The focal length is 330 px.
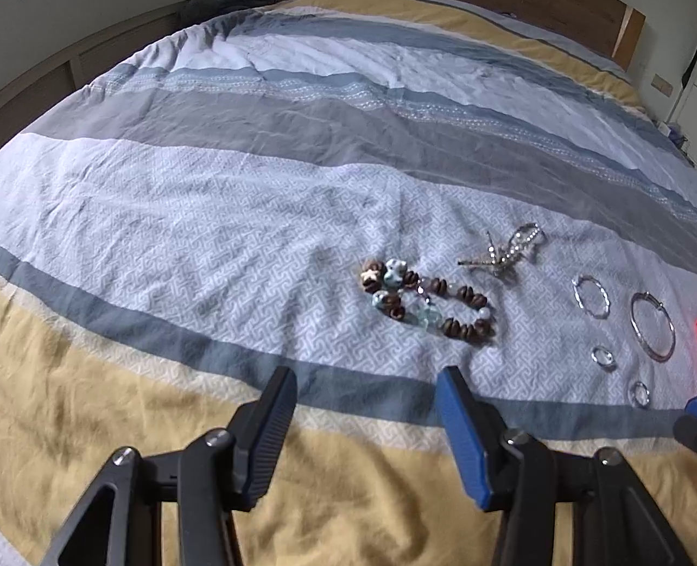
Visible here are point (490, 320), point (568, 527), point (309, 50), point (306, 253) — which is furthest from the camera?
point (309, 50)

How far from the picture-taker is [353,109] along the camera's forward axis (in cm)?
36.0

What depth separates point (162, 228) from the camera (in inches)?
8.72

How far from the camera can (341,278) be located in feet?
0.674

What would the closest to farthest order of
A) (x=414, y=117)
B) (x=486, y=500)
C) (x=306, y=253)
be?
(x=486, y=500) < (x=306, y=253) < (x=414, y=117)

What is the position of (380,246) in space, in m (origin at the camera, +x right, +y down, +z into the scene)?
(0.021, -0.024, 0.222)

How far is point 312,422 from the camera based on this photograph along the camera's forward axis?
6.08 inches

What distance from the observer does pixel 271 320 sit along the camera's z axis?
185mm

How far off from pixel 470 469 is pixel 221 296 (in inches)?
6.49

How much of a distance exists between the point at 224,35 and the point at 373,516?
3.382 feet

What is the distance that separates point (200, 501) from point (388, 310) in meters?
0.153

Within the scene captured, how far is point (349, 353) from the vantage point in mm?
177

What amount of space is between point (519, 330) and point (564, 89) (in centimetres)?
85.2

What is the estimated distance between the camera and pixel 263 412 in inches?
3.57

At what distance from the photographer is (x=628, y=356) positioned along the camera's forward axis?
0.181 metres

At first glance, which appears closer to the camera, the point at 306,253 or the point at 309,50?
the point at 306,253

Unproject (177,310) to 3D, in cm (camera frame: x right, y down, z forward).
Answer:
(-10.3, 1.6, 18.3)

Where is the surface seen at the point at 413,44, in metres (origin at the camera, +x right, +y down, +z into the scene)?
(0.152, -0.593, 0.660)

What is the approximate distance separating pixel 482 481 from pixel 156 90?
0.585 m

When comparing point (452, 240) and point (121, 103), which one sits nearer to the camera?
point (452, 240)

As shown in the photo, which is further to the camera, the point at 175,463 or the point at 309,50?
the point at 309,50

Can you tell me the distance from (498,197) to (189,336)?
0.266 metres

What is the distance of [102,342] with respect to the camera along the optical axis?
0.162m
